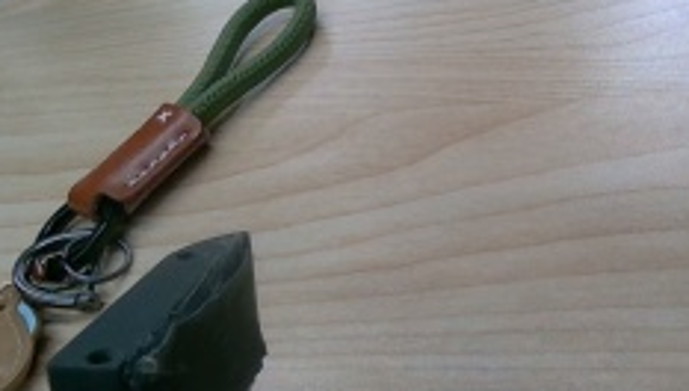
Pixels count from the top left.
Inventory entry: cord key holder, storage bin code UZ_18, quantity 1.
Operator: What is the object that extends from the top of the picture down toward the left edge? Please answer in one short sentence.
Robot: It is a keychain with a green cord loop and a brown sleeve.
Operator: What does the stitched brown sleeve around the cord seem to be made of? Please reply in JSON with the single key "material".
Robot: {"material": "leather"}
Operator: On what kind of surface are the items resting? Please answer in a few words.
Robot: A light wood-grain surface.
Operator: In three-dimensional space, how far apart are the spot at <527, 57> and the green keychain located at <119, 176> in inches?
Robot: 4.6 inches
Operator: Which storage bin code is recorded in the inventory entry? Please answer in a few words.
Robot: UZ_18
